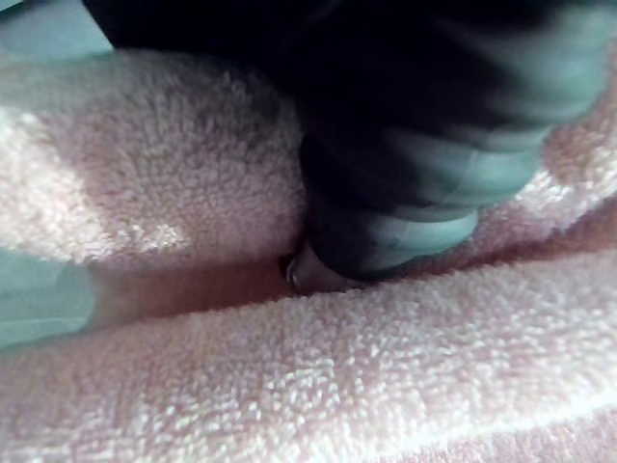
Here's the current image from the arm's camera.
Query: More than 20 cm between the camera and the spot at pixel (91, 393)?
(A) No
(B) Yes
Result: A
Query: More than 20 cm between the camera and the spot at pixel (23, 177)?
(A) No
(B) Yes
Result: A
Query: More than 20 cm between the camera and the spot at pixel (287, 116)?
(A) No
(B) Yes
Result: A
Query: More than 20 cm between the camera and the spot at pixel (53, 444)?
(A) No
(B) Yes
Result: A
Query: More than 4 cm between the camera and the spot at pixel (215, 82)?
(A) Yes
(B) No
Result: A
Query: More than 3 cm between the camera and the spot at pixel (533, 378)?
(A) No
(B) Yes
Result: B
